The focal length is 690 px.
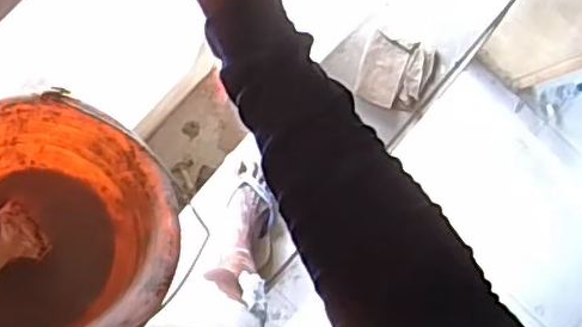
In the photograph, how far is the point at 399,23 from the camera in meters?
1.553

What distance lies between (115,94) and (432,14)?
812 mm

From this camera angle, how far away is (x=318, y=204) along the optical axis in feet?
1.379

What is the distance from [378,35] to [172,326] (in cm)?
96.2

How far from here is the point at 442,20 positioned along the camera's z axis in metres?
1.602

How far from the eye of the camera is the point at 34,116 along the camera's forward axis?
2.006 ft

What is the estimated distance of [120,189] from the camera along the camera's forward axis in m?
0.669

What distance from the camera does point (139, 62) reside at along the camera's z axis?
6.008ft

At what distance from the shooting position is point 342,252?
0.412m

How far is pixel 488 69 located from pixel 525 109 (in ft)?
0.659

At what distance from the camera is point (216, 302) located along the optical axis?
80.6 centimetres

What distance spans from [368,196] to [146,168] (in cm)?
29.3

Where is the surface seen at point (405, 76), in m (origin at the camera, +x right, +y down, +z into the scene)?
(0.231, -0.181, 1.531)

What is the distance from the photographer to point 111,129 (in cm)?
62.8

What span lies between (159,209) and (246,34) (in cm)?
25.6

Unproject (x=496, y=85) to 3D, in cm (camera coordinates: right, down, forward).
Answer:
(72.9, -28.3, 272.1)

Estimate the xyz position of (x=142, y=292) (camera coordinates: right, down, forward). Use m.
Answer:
(-0.131, 0.114, 0.591)

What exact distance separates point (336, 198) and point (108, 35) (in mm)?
1548
